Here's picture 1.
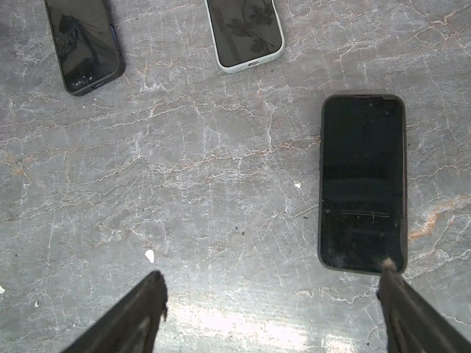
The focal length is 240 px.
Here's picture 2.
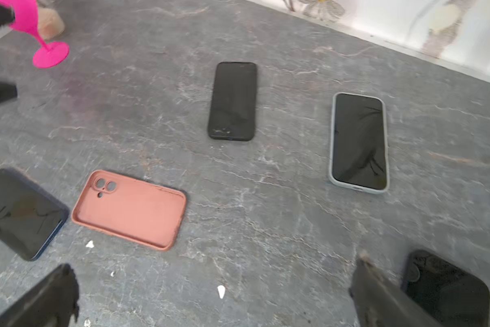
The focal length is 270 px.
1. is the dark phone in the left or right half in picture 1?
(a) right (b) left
a
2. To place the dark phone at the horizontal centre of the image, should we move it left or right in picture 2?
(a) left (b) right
b
